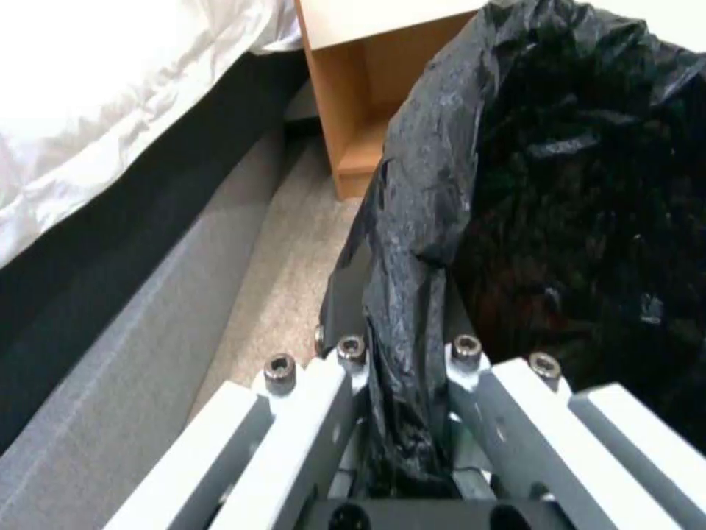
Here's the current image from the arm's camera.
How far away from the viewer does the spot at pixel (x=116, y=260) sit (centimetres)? It's roughly 46.3 centimetres from the lens.
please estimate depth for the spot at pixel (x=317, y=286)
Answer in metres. Around 0.712 metres.
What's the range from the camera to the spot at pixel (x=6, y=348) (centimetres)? 35.2 centimetres, roughly.
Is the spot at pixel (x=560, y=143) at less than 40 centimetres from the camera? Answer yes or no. yes
